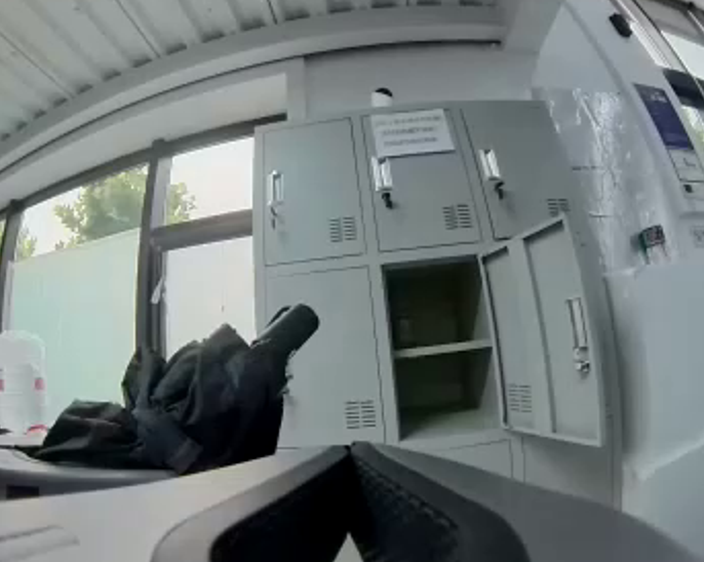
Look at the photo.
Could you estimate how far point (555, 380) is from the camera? Its depth is about 1.7 ft.
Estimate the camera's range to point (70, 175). I'd estimate 6.2 ft.
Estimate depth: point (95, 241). 5.8 ft from the camera.
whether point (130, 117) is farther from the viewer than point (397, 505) yes
